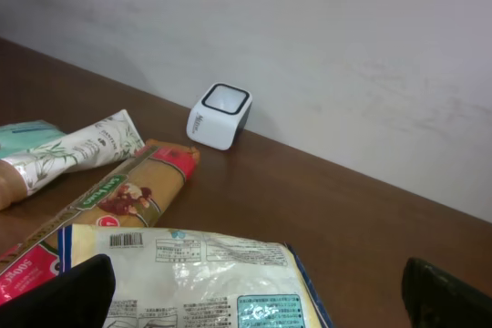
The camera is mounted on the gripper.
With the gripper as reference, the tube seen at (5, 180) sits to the left.
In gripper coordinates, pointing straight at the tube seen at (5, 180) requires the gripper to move down.
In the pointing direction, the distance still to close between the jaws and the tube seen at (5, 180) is 0.19 m.
